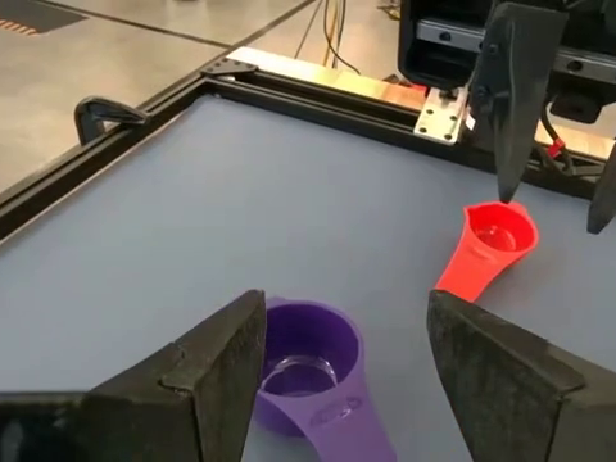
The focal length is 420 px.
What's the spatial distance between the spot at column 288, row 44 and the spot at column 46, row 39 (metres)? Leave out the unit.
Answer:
1.69
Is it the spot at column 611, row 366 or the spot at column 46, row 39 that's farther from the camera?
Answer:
spot at column 46, row 39
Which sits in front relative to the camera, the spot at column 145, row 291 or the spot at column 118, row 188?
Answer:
spot at column 145, row 291
